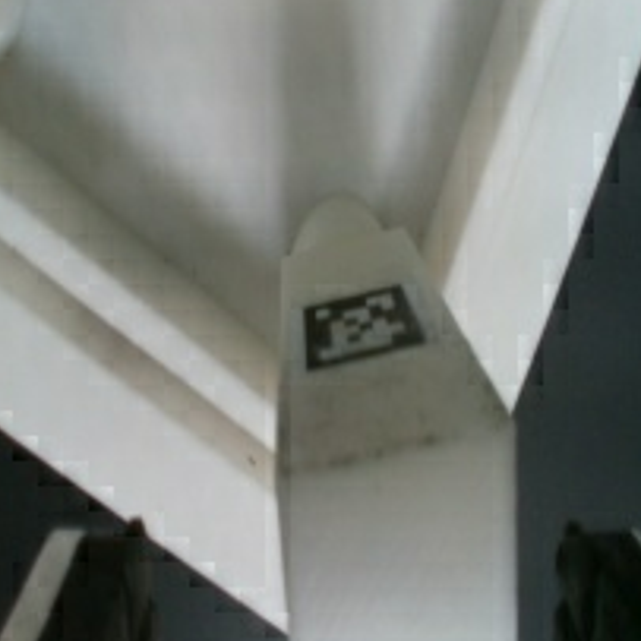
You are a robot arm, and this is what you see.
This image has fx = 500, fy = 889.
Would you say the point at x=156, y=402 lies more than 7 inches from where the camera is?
nope
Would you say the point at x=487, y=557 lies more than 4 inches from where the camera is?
nope
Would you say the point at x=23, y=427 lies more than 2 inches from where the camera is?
yep
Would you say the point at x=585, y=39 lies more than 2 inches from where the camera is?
yep
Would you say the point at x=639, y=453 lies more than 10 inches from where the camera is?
nope
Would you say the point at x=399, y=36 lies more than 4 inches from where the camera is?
yep
